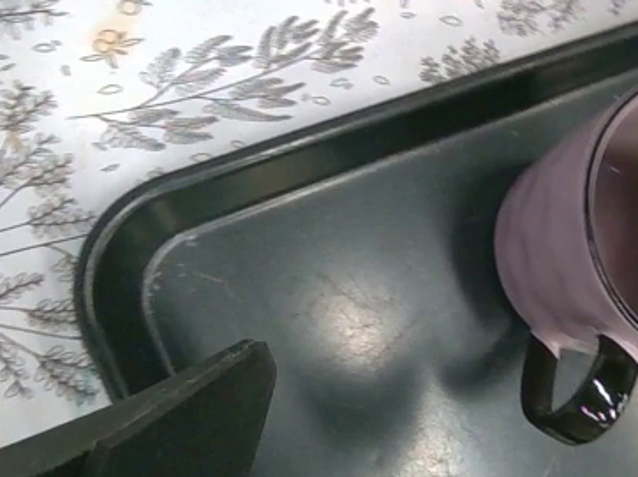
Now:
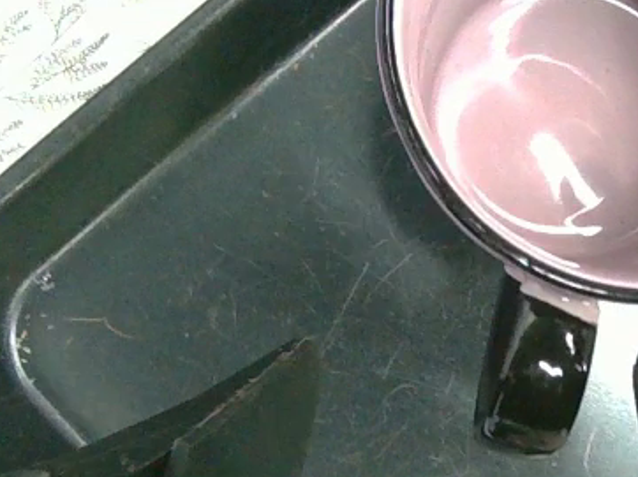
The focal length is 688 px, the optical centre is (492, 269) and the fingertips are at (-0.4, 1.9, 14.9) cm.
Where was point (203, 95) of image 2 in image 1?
[366, 151]
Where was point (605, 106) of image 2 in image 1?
[617, 242]
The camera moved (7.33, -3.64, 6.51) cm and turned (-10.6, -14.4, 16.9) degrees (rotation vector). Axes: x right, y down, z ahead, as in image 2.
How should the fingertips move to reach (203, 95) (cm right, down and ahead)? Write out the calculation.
In image 1: (366, 151)
Lens distortion: small
Corrected for the turn = (366, 151) rotated by (10.6, 14.4, -16.9) degrees = (488, 37)
Disparity in x = 488 - 203 = 285 px
Pixels from centre = 488 - 492 = -4 px
Depth = (focal length × move right - pixels from centre × move ahead) / disparity = (688 × 7.33 - (-4) × 6.51) / 285 = (5043.04 - (-26.04)) / 285 = 5069.08 / 285 = 17.8 cm
Right of the camera = (x - centre x) × depth / focal length = (203 - 492) × 17.8 / 688 = -7.5 cm
Down from the camera = (y - centre y) × depth / focal length = (95 - 269) × 17.8 / 688 = -4.5 cm
Offset = (right, down, depth) - fingertips = (-7.5, -4.5, 17.8) - (-0.4, 1.9, 14.9) = (-7.1, -6.4, 2.9) cm
If I closed now, would that point be between the fingertips? no
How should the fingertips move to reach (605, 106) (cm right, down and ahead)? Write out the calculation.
In image 1: (617, 242)
Lens distortion: small
Corrected for the turn = (617, 242) rotated by (10.6, 14.4, -16.9) degrees = (778, 39)
Disparity in x = 778 - 605 = 173 px
Pixels from centre = 778 - 492 = 286 px
Depth = (focal length × move right - pixels from centre × move ahead) / disparity = (688 × 7.33 - 286 × 6.51) / 173 = (5043.04 - 1861.86) / 173 = 3181.18 / 173 = 18.4 cm
Right of the camera = (x - centre x) × depth / focal length = (605 - 492) × 18.4 / 688 = 3.0 cm
Down from the camera = (y - centre y) × depth / focal length = (106 - 269) × 18.4 / 688 = -4.4 cm
Offset = (right, down, depth) - fingertips = (3.0, -4.4, 18.4) - (-0.4, 1.9, 14.9) = (3.4, -6.3, 3.5) cm
If I closed now, would that point be between the fingertips? no
